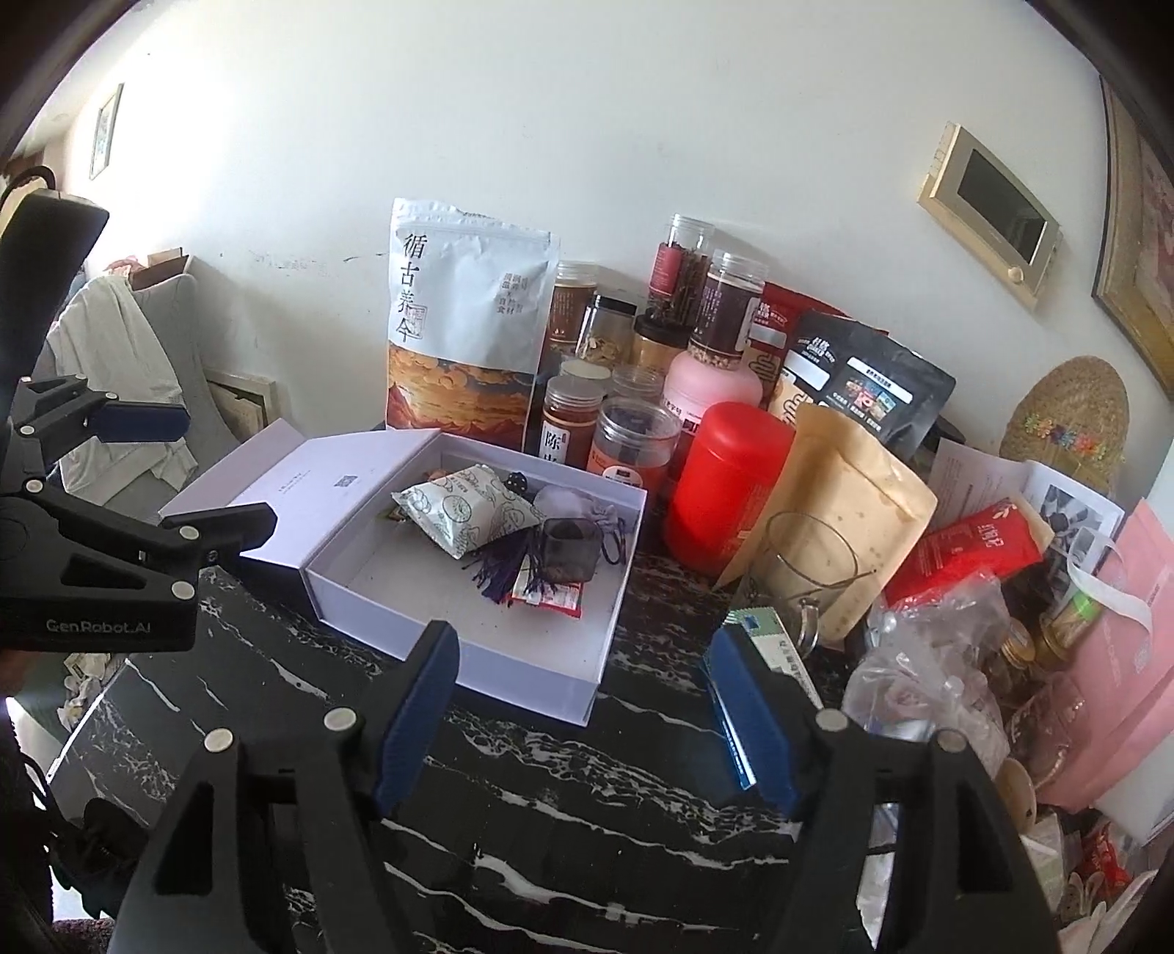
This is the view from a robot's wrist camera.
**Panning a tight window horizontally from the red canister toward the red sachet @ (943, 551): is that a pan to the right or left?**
Right

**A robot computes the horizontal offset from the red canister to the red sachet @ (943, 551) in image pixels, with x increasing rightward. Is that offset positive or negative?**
Positive

